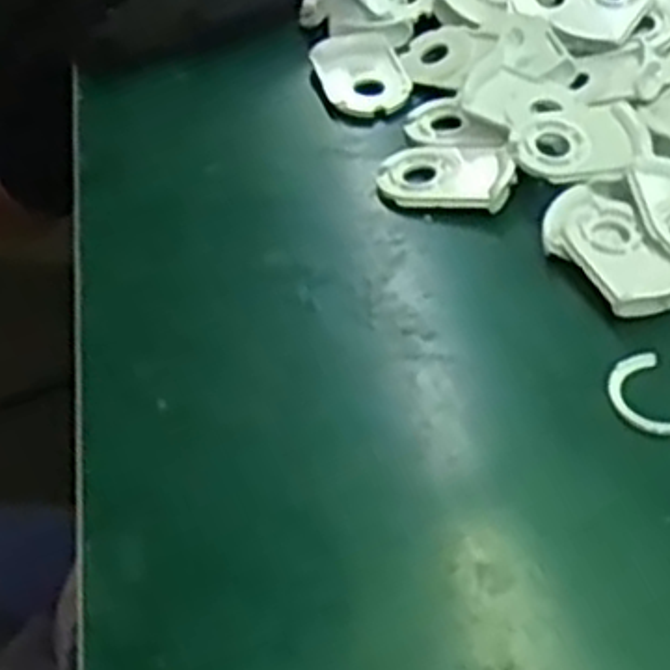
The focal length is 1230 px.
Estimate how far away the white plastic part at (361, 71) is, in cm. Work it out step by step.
Edge pixels: (314, 78), (410, 78)
Physical span ~ 6.7 cm
Span in the image = 410 - 314 = 96 px
Distance = focal length * physical span / span in the image = 1230 * 6.7 / 96 = 85.8 cm
